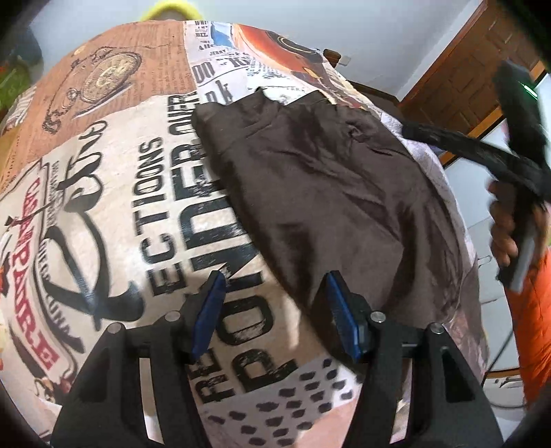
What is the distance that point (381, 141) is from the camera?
0.18m

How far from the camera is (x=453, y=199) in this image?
222 millimetres

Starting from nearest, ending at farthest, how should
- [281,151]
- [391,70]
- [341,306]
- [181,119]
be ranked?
1. [341,306]
2. [281,151]
3. [181,119]
4. [391,70]

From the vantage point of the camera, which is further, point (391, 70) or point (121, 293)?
point (391, 70)

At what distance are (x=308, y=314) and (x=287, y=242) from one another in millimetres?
49

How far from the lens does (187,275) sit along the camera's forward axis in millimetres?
114

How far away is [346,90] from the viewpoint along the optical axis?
401mm

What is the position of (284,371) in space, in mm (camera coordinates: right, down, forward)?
(5, 93, 109)

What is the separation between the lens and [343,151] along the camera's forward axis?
16.2 cm

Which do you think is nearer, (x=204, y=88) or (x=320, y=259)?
(x=320, y=259)

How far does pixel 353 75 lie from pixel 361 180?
1886 millimetres

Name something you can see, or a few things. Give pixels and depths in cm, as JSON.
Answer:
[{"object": "printed bedspread", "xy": [114, 207], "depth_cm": 11.3}, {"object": "dark brown garment", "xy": [331, 193], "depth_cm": 14.3}]

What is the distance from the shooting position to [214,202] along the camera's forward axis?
132 mm

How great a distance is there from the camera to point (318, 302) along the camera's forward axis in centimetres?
11.9

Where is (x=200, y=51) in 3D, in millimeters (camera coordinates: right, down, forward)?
(-143, -326, 284)

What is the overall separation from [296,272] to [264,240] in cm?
2.7

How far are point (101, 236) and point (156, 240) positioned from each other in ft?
0.14

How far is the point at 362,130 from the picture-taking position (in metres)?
0.18
